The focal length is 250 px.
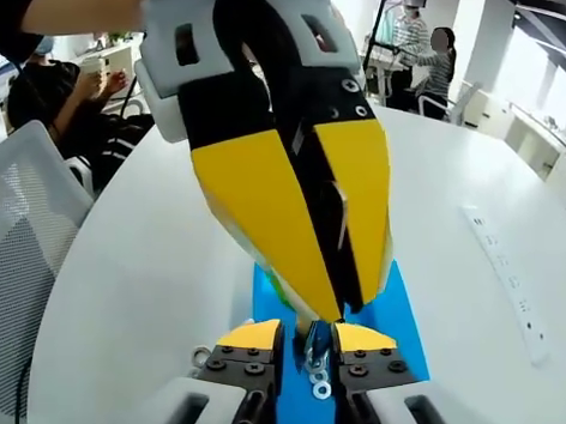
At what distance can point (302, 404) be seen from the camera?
0.157 metres

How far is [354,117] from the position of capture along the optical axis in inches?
2.57

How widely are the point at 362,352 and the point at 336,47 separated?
0.359 feet

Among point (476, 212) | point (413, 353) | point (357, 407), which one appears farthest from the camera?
point (476, 212)

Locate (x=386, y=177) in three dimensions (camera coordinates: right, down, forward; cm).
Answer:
(2.7, -0.9, 6.3)

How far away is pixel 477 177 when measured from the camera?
0.444 metres

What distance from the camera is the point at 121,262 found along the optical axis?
0.235 m

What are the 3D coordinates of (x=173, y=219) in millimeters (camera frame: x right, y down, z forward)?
(-134, 10, 288)

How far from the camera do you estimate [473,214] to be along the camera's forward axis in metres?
0.345

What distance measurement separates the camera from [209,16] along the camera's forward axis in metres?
0.068

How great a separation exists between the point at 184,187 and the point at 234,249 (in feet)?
0.425

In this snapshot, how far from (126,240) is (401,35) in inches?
80.53

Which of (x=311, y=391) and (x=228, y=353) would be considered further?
(x=311, y=391)

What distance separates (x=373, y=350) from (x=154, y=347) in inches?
7.46

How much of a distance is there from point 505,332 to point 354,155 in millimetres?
322

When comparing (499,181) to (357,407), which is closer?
(357,407)

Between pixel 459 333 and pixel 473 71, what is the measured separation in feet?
13.868

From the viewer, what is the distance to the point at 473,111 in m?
2.531

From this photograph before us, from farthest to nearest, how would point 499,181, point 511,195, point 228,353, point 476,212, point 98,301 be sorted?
1. point 499,181
2. point 511,195
3. point 476,212
4. point 98,301
5. point 228,353

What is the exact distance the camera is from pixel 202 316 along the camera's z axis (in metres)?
0.208

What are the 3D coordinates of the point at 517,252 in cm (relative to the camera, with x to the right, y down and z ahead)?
(39.3, 7.1, 28.8)

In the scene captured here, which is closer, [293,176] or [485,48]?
[293,176]

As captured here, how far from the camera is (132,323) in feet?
0.622
